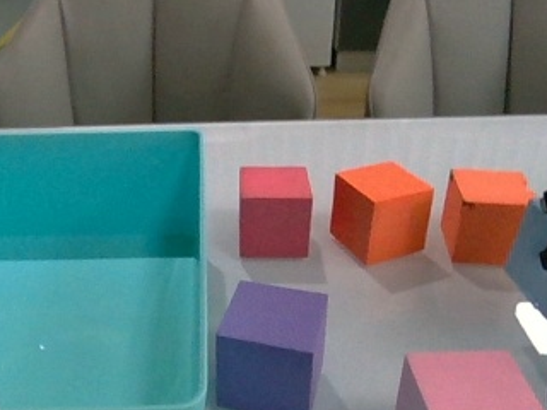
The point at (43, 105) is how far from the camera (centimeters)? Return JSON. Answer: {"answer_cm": 97.5}
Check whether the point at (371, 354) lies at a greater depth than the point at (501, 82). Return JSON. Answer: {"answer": false}
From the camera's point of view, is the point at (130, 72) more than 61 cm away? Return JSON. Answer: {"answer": true}
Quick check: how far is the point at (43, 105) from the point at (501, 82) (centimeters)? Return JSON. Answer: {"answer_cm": 68.2}
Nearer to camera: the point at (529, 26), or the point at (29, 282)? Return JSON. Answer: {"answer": "point at (29, 282)"}
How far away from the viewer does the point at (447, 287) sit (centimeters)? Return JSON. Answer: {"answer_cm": 56.0}
